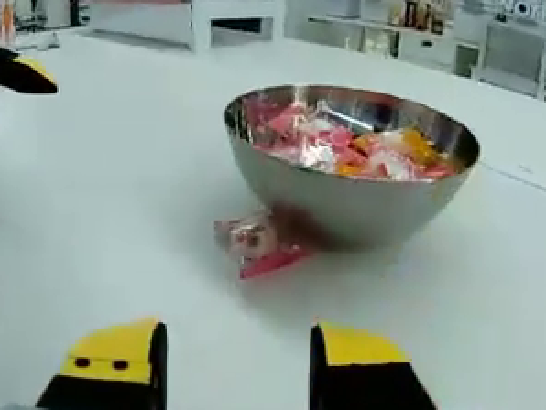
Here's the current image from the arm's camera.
1. Tell me how much more distant the table @ (76, 231) is than the bowl @ (352, 207). No need to be exact. Tell me briefly.
6 cm behind.
2. Which has more distance from the camera: point (493, 160) or the loose marshmallow @ (259, 246)? Tell me briefly.
That would be point (493, 160).
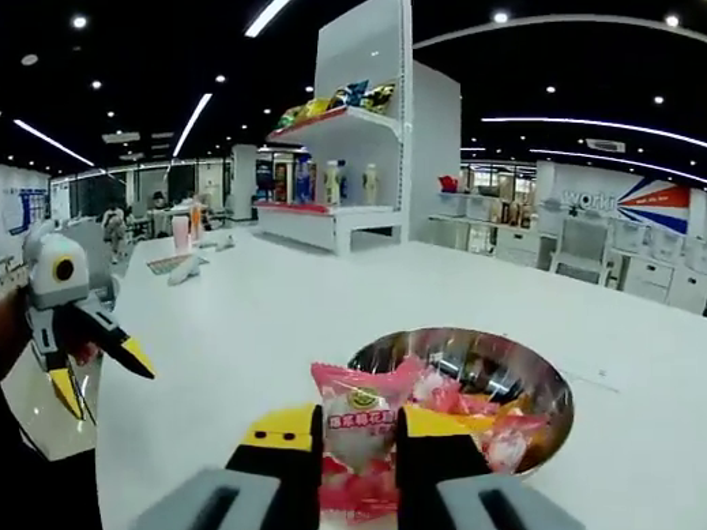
3. Tell me how much more distant the steel bowl @ (552, 390) is than the pink marshmallow packet @ (360, 420). No need to be exact. Tell me briefly.
9 cm behind.
4. Which has more distance from the camera: point (274, 361) or point (440, 104)? Tell me briefly.
That would be point (440, 104).
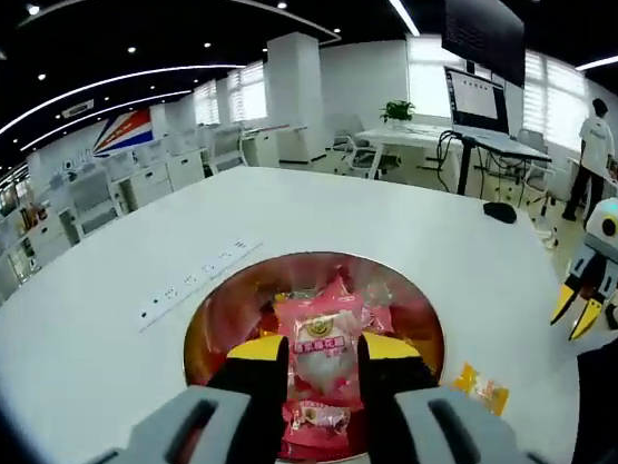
5. Tell me how much more distant the bowl @ (218, 307) is than the pink marshmallow packet @ (321, 345). No need to be exact. Tell me briefly.
3 cm behind.
6. Which has more distance from the camera: point (276, 115) or the yellow packet @ (481, 386)? Tell me briefly.
That would be point (276, 115).
